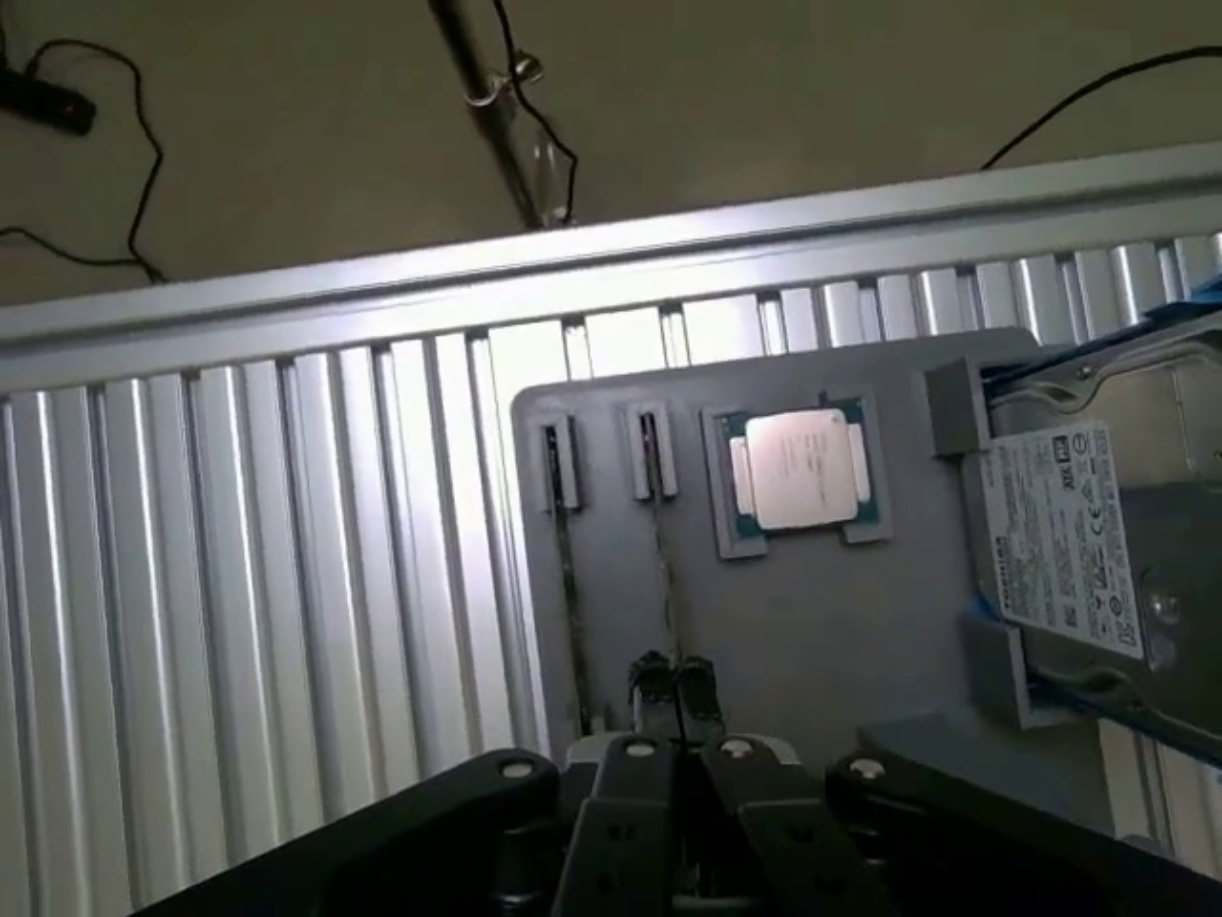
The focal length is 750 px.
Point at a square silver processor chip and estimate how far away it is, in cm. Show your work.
Pixel: (799, 449)
Opposite edges: (789, 414), (802, 526)
Apparent size = √((802 - 789)² + (526 - 414)²) = 113 px
Physical size ≈ 4.1 cm
Distance = focal length × physical size / apparent size = 750 × 4.1 / 113 = 27.2 cm
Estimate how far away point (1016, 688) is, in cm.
24.3
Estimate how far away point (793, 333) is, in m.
0.300
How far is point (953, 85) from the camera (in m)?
1.180
